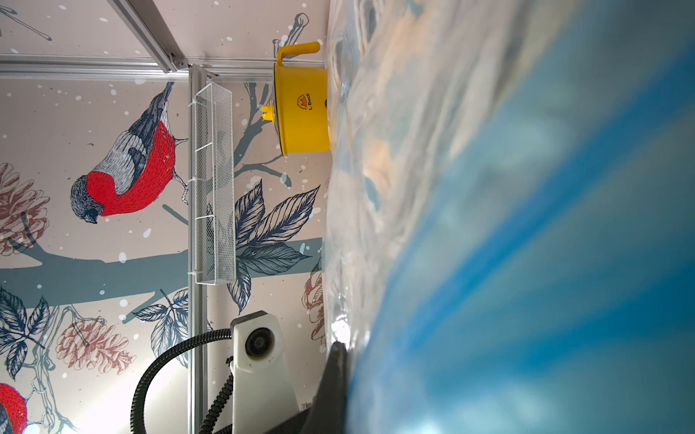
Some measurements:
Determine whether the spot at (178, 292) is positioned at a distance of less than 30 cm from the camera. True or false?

False.

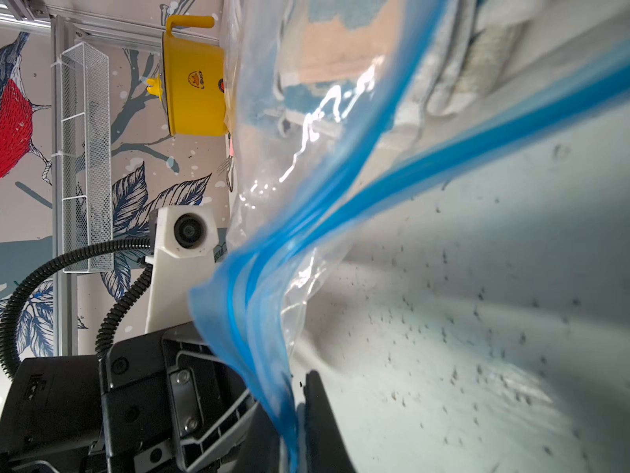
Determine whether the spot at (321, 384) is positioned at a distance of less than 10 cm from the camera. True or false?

True.

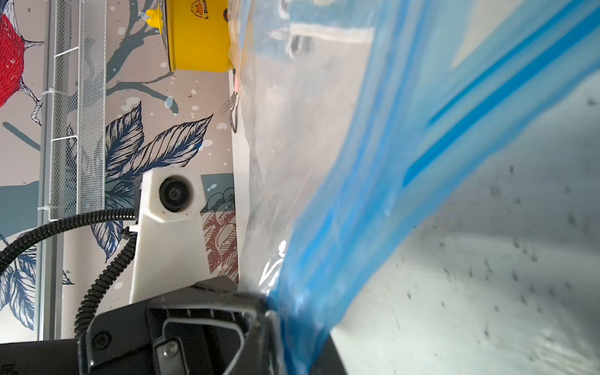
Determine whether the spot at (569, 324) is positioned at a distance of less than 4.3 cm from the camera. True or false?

False.

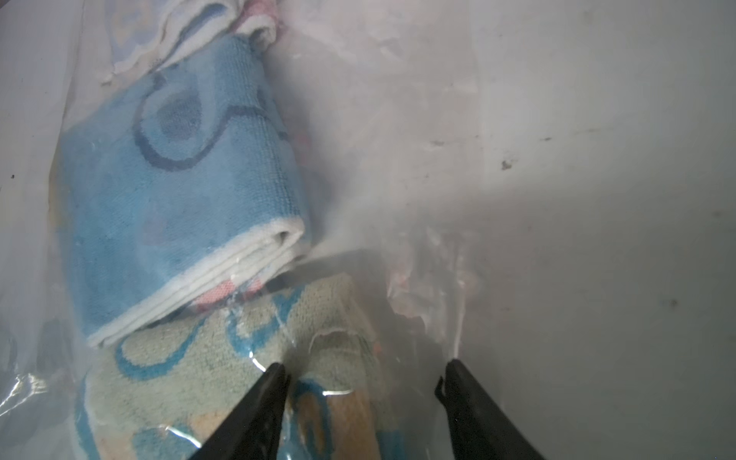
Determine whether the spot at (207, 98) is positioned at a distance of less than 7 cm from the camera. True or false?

False.

